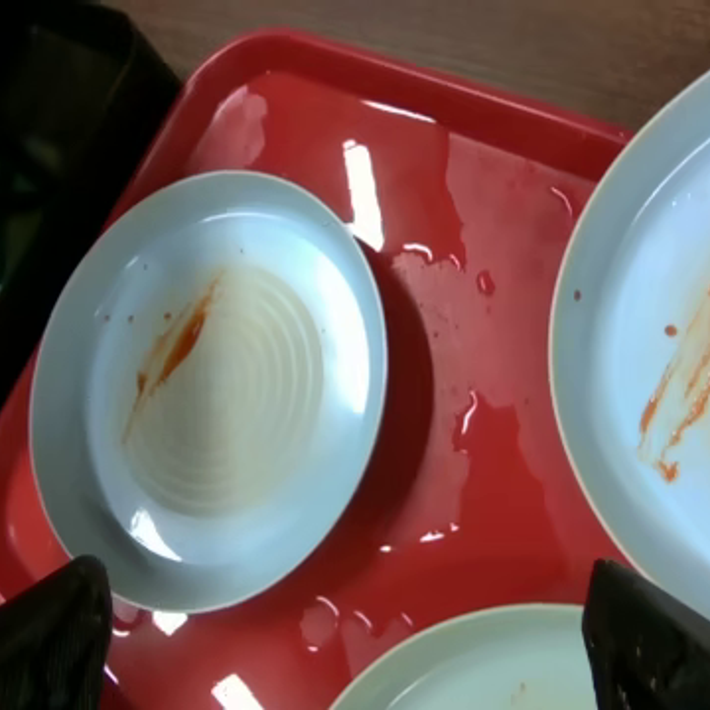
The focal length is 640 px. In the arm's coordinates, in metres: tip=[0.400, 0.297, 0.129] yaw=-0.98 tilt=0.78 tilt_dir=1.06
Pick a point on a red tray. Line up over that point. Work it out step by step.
Red tray: at (468, 533)
Spot straight below the gripper: (514, 550)
Gap right in the image ≈ -0.015 m
Gap up in the image ≈ 0.005 m
Image right, in the arm's axes = (cos(yaw), sin(yaw)) = (cos(-0.98), sin(-0.98)) = (0.557, -0.830)
Image up, in the arm's axes = (-sin(yaw), cos(yaw)) = (0.830, 0.557)
Move = gap right × image right + gap up × image up = -0.015 × (0.557, -0.830) + 0.005 × (0.830, 0.557) = (-0.004, 0.015) m
New position = tip + move = (0.400, 0.297) + (-0.004, 0.015) = (0.396, 0.312) m
Length of the move = √((-0.004)² + 0.015²) = 0.016 m
Lined up before the move (within 0.02 m)? 0.016 < 0.02, so yes
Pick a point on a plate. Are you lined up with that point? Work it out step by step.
Plate: at (210, 377)
Spot straight below the gripper: (514, 550)
Gap right in the image ≈ -0.128 m
Gap up in the image ≈ 0.070 m
Image right, in the arm's axes = (cos(yaw), sin(yaw)) = (cos(-0.98), sin(-0.98)) = (0.557, -0.830)
Image up, in the arm's axes = (-sin(yaw), cos(yaw)) = (0.830, 0.557)
Move = gap right × image right + gap up × image up = -0.128 × (0.557, -0.830) + 0.070 × (0.830, 0.557) = (-0.013, 0.145) m
New position = tip + move = (0.400, 0.297) + (-0.013, 0.145) = (0.387, 0.442) m
Length of the move = √((-0.013)² + 0.145²) = 0.146 m
Lined up (within 0.02 m)? 0.146 ≥ 0.02, so no
